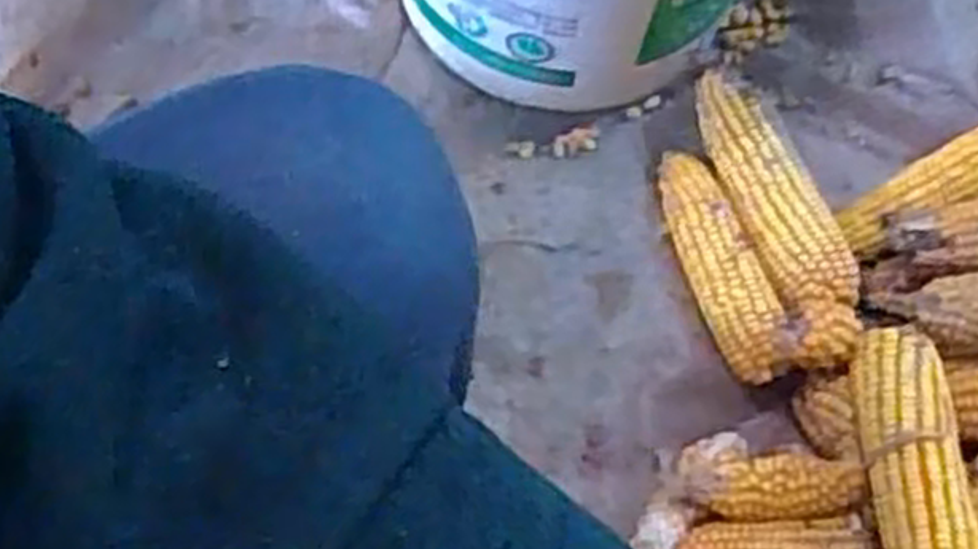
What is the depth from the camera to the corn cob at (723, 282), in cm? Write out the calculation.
Edge pixels: (664, 154), (776, 379)
True size across the view ≈ 15.0 cm
Size in pixels = √((776 - 664)² + (379 - 154)²) = 251 px
Focal length ≈ 1270 px
Distance from the camera = focal length × true size / size in pixels = 1270 × 15.0 / 251 = 75.9 cm
